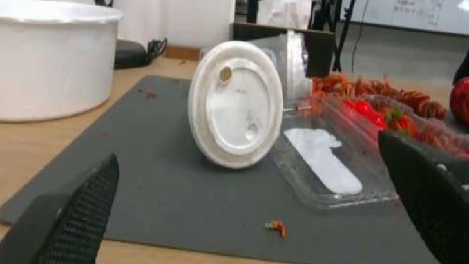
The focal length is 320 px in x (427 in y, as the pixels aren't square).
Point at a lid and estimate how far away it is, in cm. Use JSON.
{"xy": [236, 90], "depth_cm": 28.2}
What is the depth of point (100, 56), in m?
0.393
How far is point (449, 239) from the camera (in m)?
0.084
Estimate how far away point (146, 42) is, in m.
0.798
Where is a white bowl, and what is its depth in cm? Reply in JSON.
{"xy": [17, 59], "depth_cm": 32.5}
